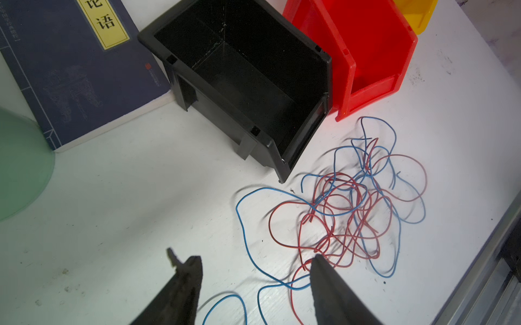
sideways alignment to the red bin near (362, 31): Right 0.159m
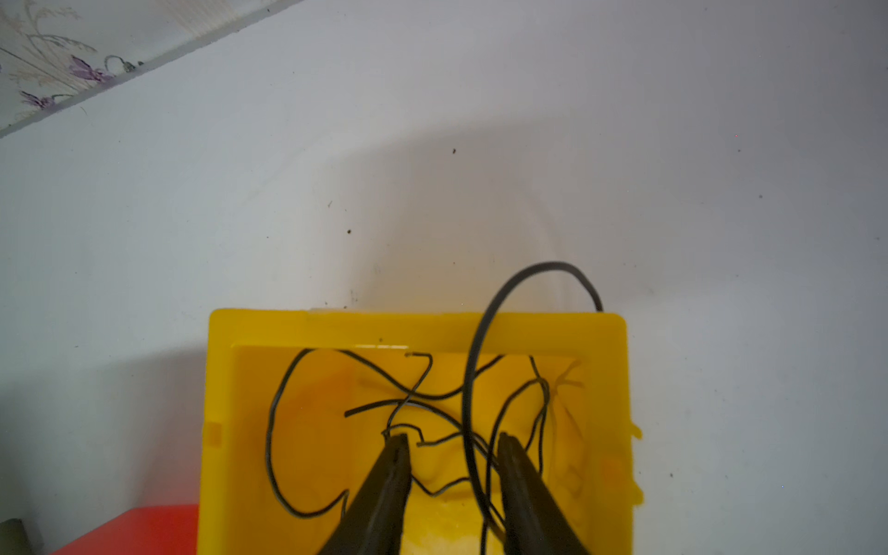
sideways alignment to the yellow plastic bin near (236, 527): Left 0.066m
